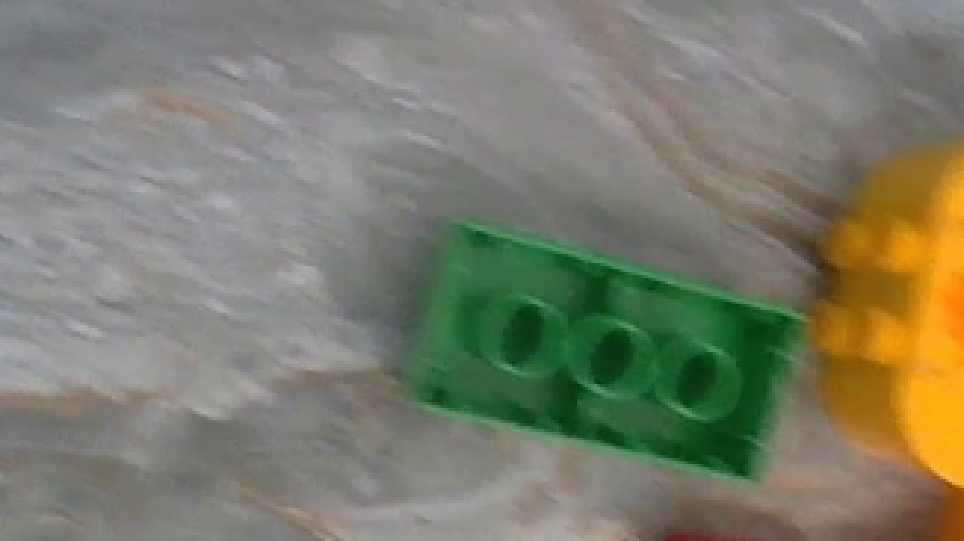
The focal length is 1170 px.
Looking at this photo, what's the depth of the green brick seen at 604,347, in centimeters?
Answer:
19.9 centimeters
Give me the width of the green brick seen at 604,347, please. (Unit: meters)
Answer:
0.031 meters
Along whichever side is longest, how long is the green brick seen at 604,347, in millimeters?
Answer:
65 millimeters
